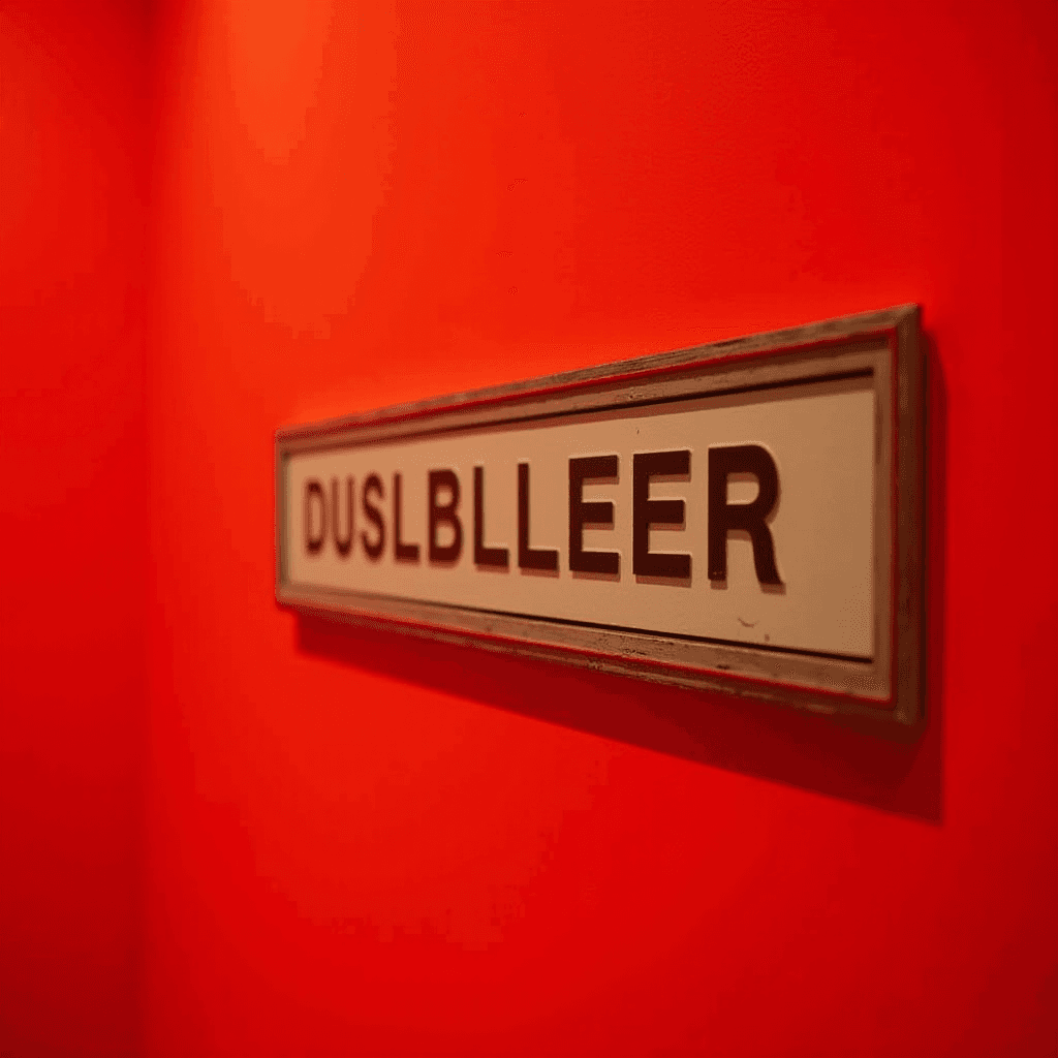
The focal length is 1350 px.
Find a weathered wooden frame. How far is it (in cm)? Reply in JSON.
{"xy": [666, 384], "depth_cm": 73.3}
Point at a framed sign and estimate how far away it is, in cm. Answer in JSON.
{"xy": [646, 518], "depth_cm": 74.2}
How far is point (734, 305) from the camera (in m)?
0.734
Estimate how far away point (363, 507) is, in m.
0.996
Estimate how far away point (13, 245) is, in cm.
139.7
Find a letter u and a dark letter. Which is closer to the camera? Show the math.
Letter u: pixel (338, 517), depth: about 103.2 cm
Dark letter: pixel (742, 511), depth: about 69.4 cm
Comparison: 69.4 < 103.2
Closer to the camera: dark letter
